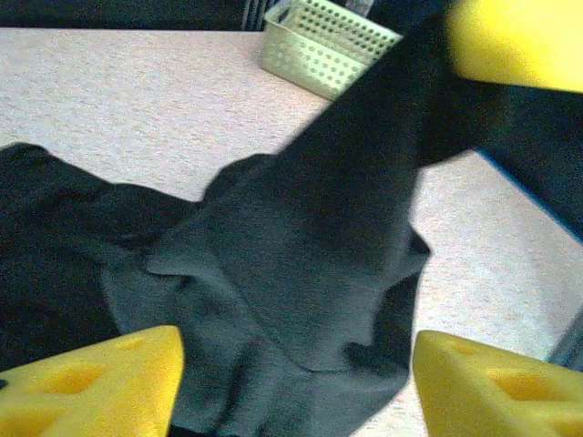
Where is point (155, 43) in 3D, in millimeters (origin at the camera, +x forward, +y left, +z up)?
(550, 213, 274)

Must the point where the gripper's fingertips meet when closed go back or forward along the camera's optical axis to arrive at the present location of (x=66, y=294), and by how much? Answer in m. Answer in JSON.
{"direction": "forward", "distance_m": 0.158}

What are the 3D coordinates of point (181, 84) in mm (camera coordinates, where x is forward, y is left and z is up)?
(506, 157, 192)

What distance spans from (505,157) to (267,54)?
47.9 cm

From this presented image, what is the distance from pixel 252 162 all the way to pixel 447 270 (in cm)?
27.3

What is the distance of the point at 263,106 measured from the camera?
1.759ft

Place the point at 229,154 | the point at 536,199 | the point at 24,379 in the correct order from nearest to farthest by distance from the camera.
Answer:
1. the point at 24,379
2. the point at 229,154
3. the point at 536,199

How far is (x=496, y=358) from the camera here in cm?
7.3

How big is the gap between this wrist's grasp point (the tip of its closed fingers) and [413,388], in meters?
0.285

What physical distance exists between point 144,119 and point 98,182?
0.475 feet

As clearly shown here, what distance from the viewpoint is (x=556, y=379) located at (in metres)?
0.065

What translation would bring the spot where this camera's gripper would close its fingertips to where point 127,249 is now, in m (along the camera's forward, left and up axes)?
(0.182, 0.129, 0.009)

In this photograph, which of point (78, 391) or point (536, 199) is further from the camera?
point (536, 199)

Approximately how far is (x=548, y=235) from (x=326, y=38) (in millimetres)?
544

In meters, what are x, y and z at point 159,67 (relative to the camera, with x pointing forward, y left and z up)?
(0.513, 0.192, 0.219)

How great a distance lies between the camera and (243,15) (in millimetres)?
671

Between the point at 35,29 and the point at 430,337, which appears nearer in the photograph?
the point at 430,337

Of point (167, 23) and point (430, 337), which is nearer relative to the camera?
point (430, 337)

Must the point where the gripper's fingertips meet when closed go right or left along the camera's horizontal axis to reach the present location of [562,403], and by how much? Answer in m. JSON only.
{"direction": "right", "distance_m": 0.044}

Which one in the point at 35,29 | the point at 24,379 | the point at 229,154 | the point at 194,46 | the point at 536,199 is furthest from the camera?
the point at 536,199

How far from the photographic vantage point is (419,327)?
37.2 cm

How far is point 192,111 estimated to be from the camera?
475mm

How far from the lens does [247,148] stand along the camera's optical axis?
0.463 metres

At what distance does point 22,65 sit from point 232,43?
0.326 metres

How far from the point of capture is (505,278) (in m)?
0.465

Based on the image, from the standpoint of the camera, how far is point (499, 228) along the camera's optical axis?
1.750 feet

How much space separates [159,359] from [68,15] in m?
0.612
